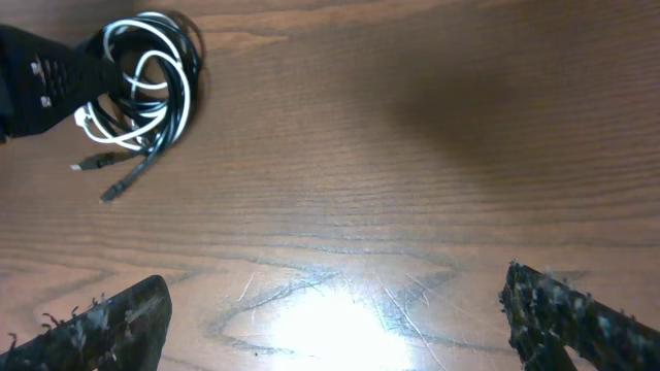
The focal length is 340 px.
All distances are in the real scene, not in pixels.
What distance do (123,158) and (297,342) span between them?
8.32 inches

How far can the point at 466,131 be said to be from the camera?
226 millimetres

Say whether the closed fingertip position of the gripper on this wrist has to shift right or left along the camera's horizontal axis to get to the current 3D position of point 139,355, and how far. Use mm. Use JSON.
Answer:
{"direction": "left", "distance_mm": 47}

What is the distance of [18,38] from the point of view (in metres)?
0.195

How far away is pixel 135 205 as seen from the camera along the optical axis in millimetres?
281

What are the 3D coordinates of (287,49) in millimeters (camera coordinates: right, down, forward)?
(-31, -103, 257)

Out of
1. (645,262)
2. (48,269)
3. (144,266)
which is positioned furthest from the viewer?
(48,269)

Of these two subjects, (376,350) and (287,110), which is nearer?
(376,350)

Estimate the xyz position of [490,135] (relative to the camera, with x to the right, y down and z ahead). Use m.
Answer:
(0.109, -0.032, 0.222)

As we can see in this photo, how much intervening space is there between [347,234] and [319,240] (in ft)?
0.069

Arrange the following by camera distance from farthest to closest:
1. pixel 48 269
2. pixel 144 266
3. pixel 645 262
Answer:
pixel 48 269, pixel 144 266, pixel 645 262

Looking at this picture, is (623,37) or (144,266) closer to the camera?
(623,37)

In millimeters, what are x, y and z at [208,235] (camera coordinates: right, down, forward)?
(-94, 41, 265)

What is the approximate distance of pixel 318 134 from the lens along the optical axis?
24.9 cm

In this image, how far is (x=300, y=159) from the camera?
0.251m

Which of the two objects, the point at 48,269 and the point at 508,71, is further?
the point at 48,269

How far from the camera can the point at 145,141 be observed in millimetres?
272

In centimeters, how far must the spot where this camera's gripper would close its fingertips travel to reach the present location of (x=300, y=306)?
16.2

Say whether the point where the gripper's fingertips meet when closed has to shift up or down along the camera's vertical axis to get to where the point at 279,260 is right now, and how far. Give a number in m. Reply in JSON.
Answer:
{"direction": "down", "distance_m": 0.022}

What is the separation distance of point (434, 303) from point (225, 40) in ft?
0.834

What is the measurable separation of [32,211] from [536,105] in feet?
1.398

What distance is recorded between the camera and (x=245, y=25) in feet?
0.871

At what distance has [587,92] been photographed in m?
0.211

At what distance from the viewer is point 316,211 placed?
24.7 centimetres

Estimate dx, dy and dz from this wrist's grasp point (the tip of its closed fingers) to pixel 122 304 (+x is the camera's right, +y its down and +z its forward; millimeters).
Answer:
(-47, -7, -18)

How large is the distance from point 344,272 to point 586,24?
0.228m

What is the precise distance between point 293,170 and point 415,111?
0.319 feet
